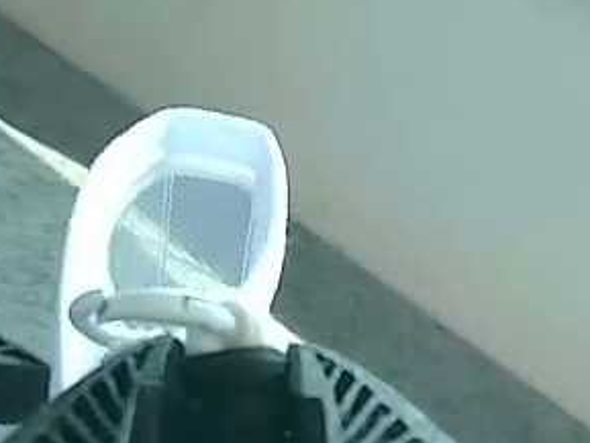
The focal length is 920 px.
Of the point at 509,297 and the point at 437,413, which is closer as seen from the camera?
the point at 437,413

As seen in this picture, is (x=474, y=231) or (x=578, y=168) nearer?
(x=578, y=168)

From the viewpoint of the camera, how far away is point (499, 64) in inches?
19.91

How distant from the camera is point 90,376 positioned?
11.8 cm

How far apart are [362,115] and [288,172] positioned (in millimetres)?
69

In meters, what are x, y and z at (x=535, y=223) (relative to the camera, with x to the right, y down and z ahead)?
(0.137, 0.001, 0.523)

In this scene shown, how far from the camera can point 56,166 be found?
1.827 feet

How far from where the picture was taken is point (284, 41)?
0.577m

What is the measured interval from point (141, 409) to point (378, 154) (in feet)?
1.512

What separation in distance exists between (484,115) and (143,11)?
0.254 m

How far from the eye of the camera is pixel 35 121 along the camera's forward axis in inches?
23.25

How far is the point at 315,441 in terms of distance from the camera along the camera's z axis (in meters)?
0.113

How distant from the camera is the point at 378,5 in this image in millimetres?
535

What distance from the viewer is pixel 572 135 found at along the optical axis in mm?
496

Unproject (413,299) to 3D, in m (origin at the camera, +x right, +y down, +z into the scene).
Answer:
(0.074, 0.049, 0.579)

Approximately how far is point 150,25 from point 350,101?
162 mm

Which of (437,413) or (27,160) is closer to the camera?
(437,413)

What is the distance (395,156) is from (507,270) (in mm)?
95

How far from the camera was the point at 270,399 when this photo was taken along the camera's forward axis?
124mm

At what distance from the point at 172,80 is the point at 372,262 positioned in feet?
0.619

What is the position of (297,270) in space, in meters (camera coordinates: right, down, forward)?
(0.001, 0.030, 0.560)
